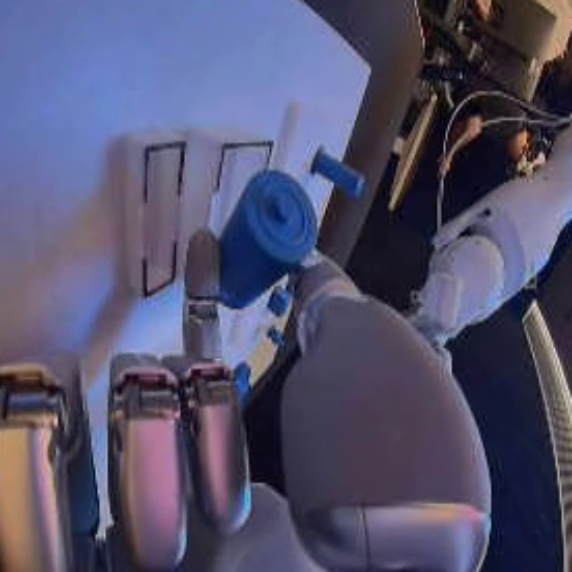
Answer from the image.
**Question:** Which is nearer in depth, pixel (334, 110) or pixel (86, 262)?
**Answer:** Pixel (86, 262) sits closer.

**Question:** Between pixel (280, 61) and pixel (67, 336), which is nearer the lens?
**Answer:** Pixel (67, 336) is in front.

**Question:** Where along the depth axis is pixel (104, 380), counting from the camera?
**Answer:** Estimated at 12.0 cm.

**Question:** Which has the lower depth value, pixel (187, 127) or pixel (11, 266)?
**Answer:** Pixel (11, 266) is closer to the camera.

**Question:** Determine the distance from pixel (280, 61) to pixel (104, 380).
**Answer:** ~16.8 cm

